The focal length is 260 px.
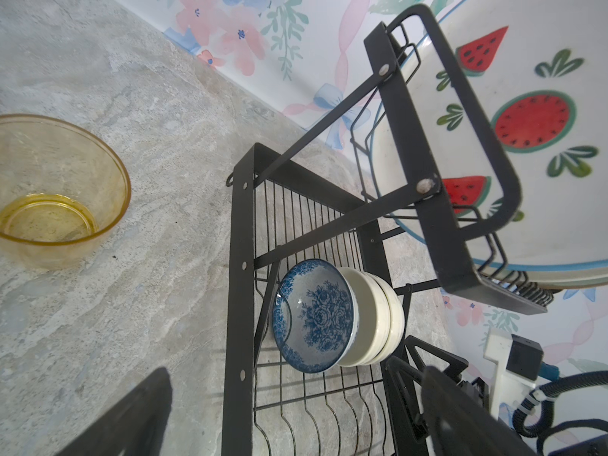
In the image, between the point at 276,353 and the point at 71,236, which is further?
the point at 276,353

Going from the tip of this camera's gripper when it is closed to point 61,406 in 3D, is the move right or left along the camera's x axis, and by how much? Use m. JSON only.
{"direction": "left", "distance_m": 0.176}

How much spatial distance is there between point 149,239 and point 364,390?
0.37 m

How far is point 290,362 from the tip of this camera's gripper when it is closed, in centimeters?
22.5

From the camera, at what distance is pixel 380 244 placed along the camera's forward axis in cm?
47.7

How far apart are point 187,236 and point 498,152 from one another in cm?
28.7

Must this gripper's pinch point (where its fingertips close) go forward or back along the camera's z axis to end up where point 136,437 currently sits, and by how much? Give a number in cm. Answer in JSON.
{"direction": "back", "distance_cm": 2.1}

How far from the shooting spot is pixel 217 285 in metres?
0.30

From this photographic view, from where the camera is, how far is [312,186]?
1.316ft

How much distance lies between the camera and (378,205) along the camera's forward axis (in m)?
0.17

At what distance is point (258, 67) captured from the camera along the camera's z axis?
46.5cm

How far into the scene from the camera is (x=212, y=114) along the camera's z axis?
388 millimetres

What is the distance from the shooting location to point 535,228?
0.502ft

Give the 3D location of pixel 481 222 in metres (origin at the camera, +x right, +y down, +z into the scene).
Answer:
(0.088, -0.002, 0.129)

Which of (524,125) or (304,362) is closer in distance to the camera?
(524,125)

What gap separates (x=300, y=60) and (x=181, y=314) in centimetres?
43.7

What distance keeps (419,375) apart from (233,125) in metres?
0.41

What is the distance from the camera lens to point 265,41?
0.43 metres

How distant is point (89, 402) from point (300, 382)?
0.22 m

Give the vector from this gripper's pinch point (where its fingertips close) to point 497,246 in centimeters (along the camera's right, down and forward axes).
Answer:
(12.3, -4.2, 6.8)

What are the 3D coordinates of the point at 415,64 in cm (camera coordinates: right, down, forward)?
(9.1, -12.6, 21.7)

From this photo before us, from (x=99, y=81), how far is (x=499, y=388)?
542 millimetres

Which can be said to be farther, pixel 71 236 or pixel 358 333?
pixel 358 333

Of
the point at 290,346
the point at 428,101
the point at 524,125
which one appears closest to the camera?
the point at 524,125

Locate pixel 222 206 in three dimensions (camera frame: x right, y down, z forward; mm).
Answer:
(-110, -27, 341)

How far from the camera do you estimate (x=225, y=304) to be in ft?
0.97

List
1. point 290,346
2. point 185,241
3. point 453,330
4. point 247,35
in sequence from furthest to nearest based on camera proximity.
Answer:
1. point 453,330
2. point 247,35
3. point 290,346
4. point 185,241
